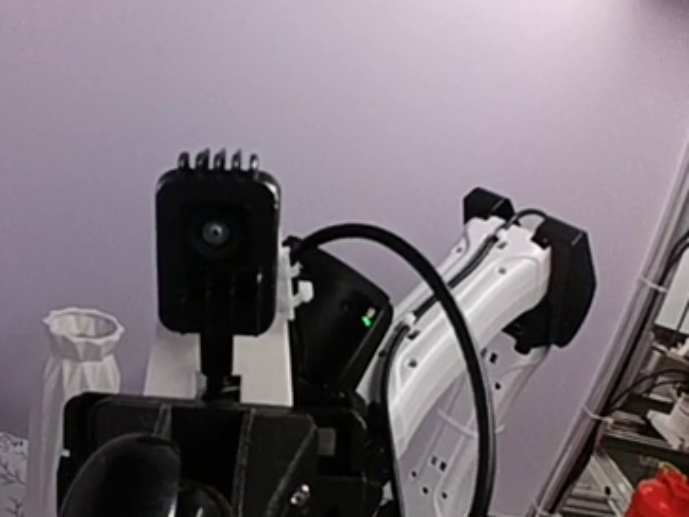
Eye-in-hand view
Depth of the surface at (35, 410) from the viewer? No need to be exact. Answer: 52 centimeters
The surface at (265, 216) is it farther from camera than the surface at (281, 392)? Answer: no
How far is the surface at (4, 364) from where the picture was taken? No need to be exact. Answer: 74 centimeters
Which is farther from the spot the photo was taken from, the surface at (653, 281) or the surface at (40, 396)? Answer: the surface at (653, 281)
